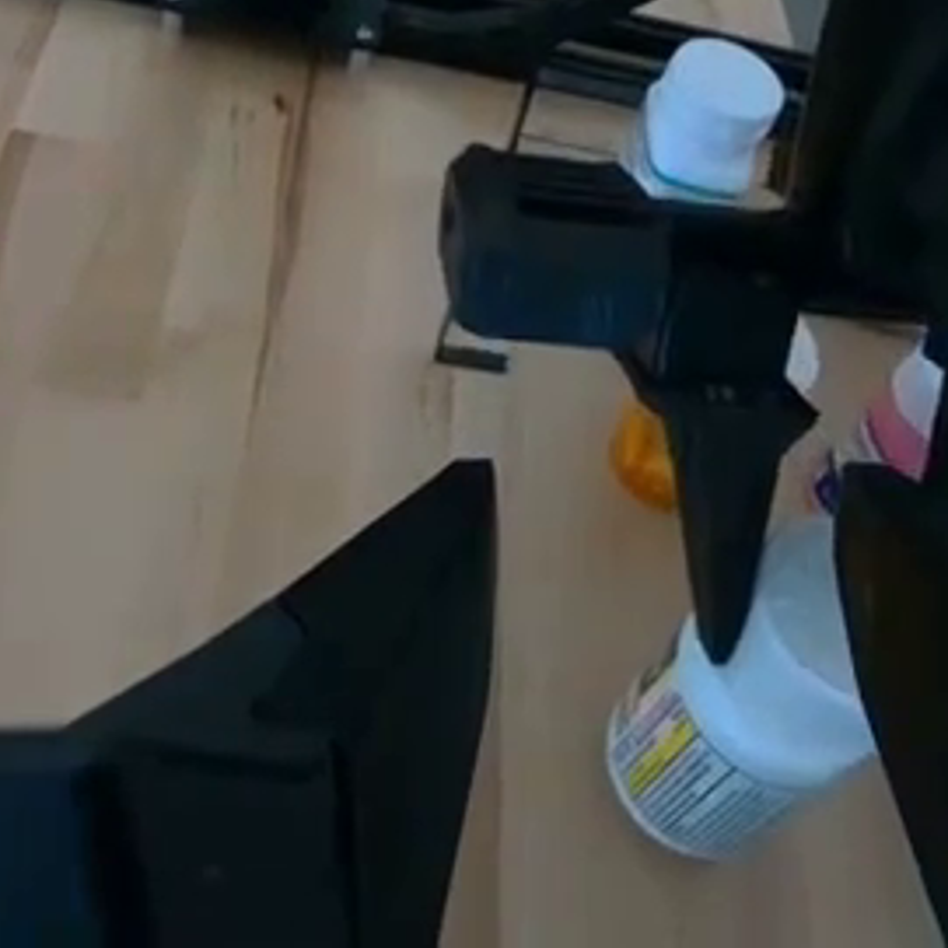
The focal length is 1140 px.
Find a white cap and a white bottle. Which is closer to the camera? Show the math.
White cap: at (718, 92), depth ~ 38.2 cm
White bottle: at (732, 736), depth ~ 24.2 cm
Comparison: 24.2 < 38.2
Closer: white bottle
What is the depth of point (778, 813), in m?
0.26
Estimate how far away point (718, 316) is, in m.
0.20
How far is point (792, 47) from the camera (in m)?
0.83
